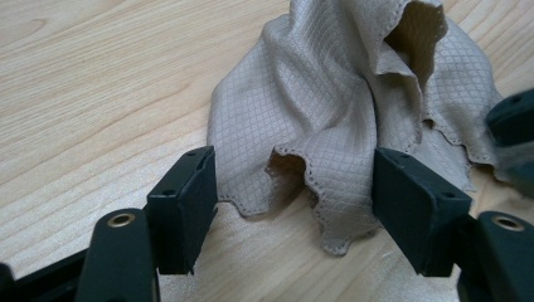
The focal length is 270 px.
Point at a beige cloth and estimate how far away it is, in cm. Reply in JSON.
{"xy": [362, 76], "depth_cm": 10.1}
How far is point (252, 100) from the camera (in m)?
0.111
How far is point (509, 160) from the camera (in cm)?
10.7
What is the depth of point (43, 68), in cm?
14.1
